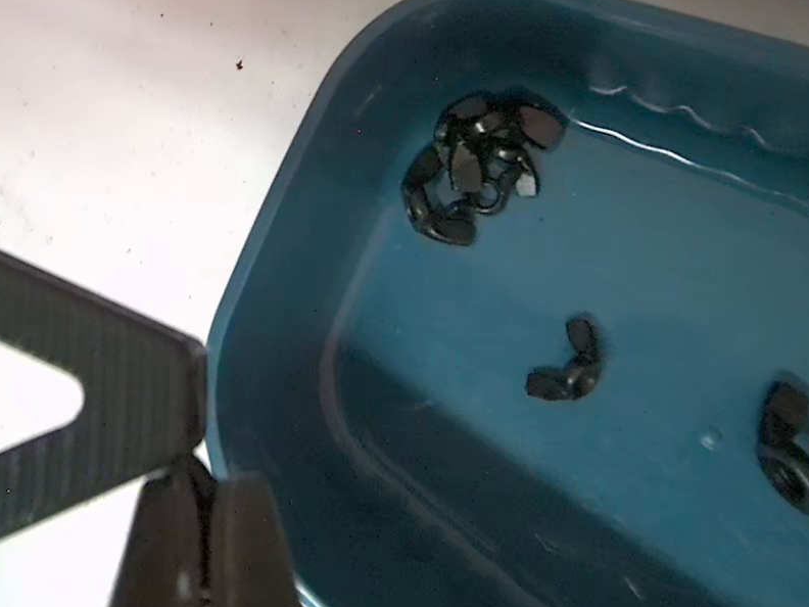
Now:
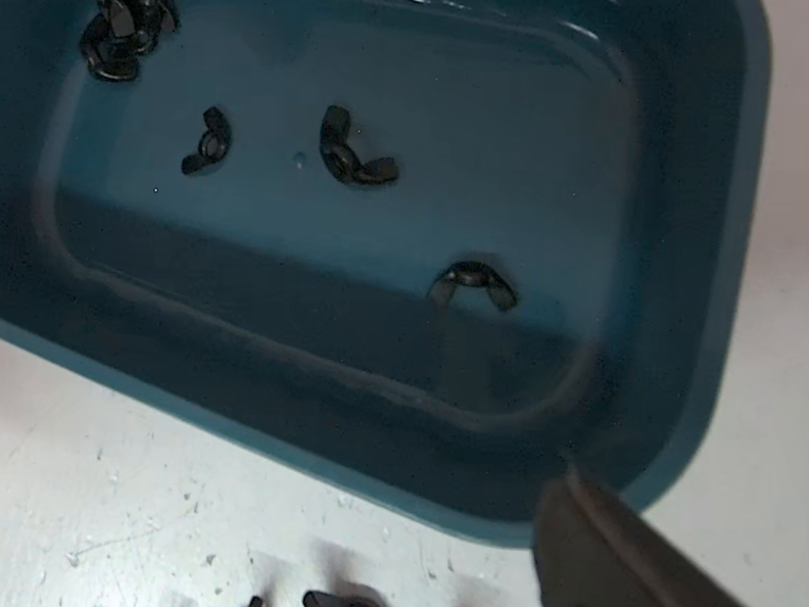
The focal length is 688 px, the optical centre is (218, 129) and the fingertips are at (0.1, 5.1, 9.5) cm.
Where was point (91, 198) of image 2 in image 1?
[396, 379]
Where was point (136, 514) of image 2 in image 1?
out of view
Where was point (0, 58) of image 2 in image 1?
[322, 195]
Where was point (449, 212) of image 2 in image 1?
out of view
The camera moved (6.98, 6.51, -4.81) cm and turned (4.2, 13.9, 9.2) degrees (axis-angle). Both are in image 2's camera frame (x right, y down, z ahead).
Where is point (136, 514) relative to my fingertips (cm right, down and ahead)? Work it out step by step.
Same point in image 1: out of view, so can't triangulate
Depth by eye ≈ 25.8 cm
Right of the camera ≈ -3.1 cm
Down from the camera ≈ 13.5 cm
From the fingertips = (right, down, depth) − fingertips = (-3.1, 13.5, 25.8) − (0.1, 5.1, 9.5) = (-3.2, 8.4, 16.3) cm
Between the fingers? no
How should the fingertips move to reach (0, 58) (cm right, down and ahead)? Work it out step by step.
Same point in image 1: (322, 195)
Lens distortion: small
Without the rotation = (322, 195) rotated by (-4.2, -13.9, -9.2) degrees = (168, 241)
Disparity in y = 241 − 58 = 183 px
Pixels from centre = 241 − 129 = 112 px
Depth = (focal length × move down − pixels from centre × move ahead) / disparity = (688 × 6.51 − 112 × (-4.81)) / 183 = (4478.88 − (-538.72)) / 183 = 5017.6 / 183 = 27.4 cm
Right of the camera ≈ -8.7 cm
Down from the camera ≈ -2.6 cm
From the fingertips = (right, down, depth) − fingertips = (-8.7, -2.6, 27.4) − (0.1, 5.1, 9.5) = (-8.8, -7.7, 17.9) cm
Between the fingers? no
